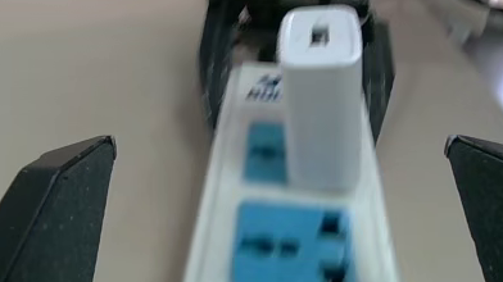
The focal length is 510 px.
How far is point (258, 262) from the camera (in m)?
0.143
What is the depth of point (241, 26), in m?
0.252
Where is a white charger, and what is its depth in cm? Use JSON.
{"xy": [318, 37], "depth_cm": 15.1}
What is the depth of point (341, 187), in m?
0.161
